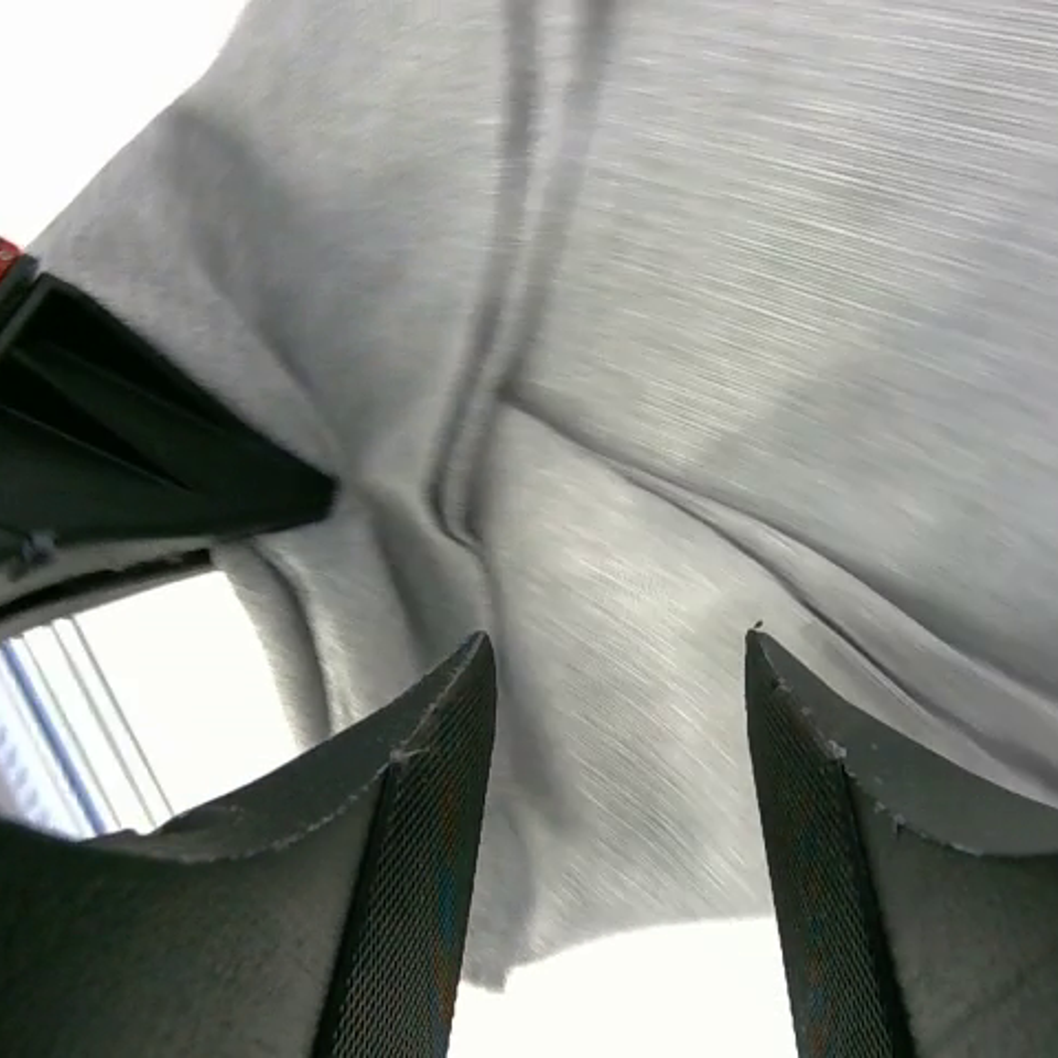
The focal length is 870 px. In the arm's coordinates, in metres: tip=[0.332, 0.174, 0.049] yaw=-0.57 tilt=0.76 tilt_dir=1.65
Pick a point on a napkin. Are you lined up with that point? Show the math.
Napkin: at (920, 331)
Going straight down, the gripper lands at: (712, 583)
Offset right in the image ~ 0.038 m
Offset up in the image ~ 0.053 m
Image right, in the arm's axes = (cos(yaw), sin(yaw)) = (cos(-0.57), sin(-0.57)) = (0.842, -0.540)
Image up, in the arm's axes = (-sin(yaw), cos(yaw)) = (0.540, 0.842)
Move = offset right * image right + offset up * image up = 0.038 * (0.842, -0.540) + 0.053 * (0.540, 0.842) = (0.061, 0.024) m
New position = tip + move = (0.332, 0.174) + (0.061, 0.024) = (0.393, 0.198) m
Length of the move = sqrt(0.061**2 + 0.024**2) = 0.066 m
Lined up (within 0.02 m)? 0.066 >= 0.02, so no
